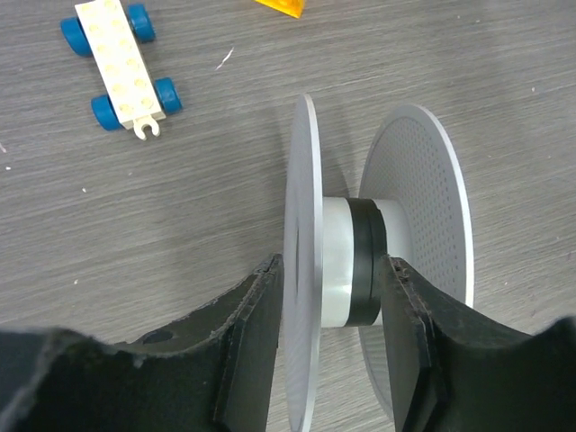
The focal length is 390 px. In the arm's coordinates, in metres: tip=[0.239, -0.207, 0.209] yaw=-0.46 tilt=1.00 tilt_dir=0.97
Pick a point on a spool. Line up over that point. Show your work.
Spool: at (407, 220)
Where the gripper would land: (290, 263)
Error right in the picture ≈ 0.053 m
Error up in the picture ≈ 0.025 m
Picture right, in the arm's axes = (cos(yaw), sin(yaw)) = (cos(-0.46), sin(-0.46)) = (0.896, -0.444)
Picture up, in the arm's axes = (-sin(yaw), cos(yaw)) = (0.444, 0.896)
Move = error right * picture right + error up * picture up = 0.053 * (0.896, -0.444) + 0.025 * (0.444, 0.896) = (0.059, -0.001) m
Goal = tip + move = (0.239, -0.207) + (0.059, -0.001) = (0.298, -0.208) m
Length of the move = sqrt(0.059^2 + (-0.001)^2) = 0.059 m
Lined up before the move (within 0.02 m)? 0.059 >= 0.02, so no
